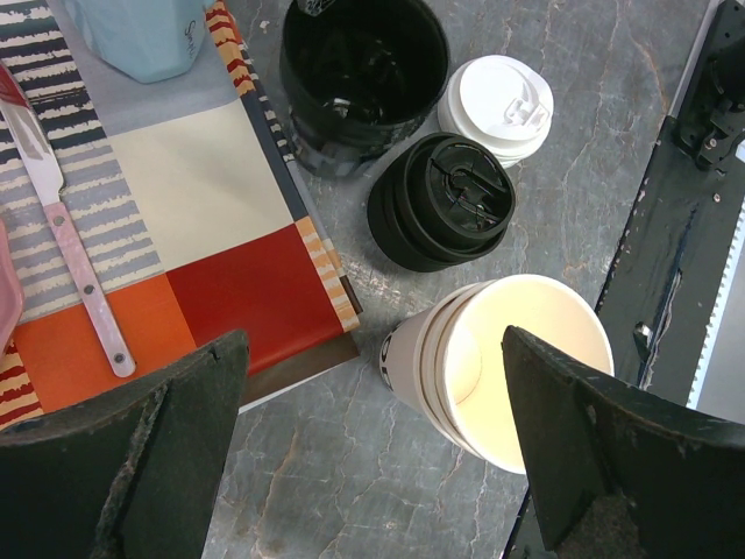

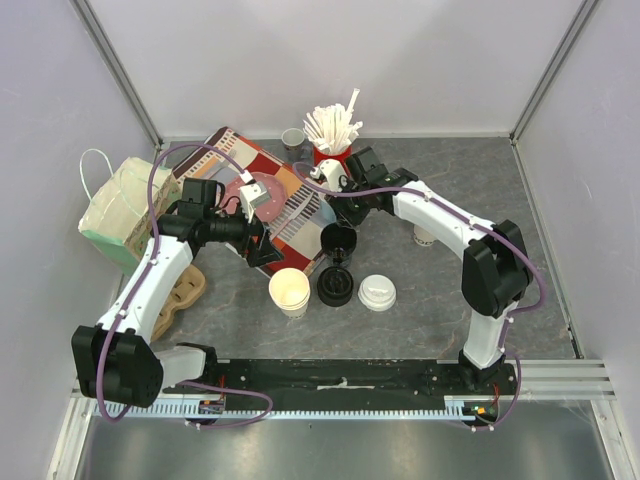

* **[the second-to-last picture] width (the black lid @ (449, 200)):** 4.0 inches
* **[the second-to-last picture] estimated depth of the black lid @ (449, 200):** 11.4 inches
